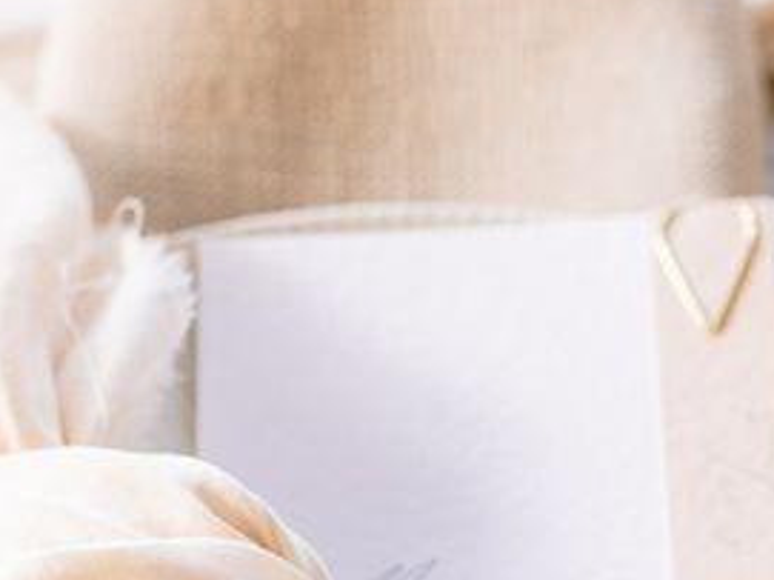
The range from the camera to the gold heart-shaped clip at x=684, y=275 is 584 mm.
